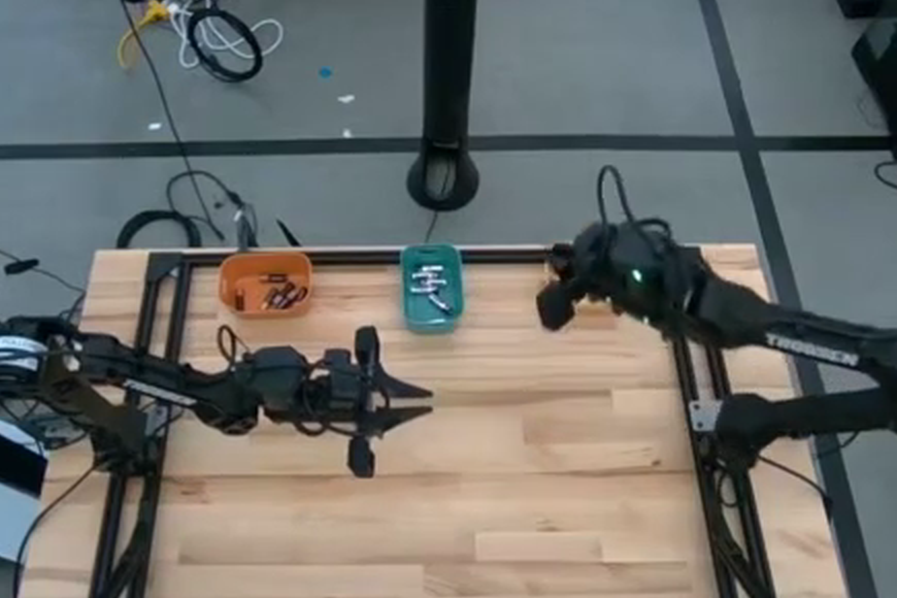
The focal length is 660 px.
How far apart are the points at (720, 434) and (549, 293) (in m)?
0.330
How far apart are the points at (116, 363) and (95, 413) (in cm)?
16.3
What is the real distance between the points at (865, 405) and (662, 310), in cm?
25.6
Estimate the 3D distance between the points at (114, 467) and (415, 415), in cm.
45.0
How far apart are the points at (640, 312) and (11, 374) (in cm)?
70.4
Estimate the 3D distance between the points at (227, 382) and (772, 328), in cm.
63.8
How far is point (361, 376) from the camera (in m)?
0.847
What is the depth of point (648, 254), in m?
0.738
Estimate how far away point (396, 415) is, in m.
0.818
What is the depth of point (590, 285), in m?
0.856
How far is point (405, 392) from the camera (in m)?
0.843
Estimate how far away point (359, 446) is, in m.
0.787
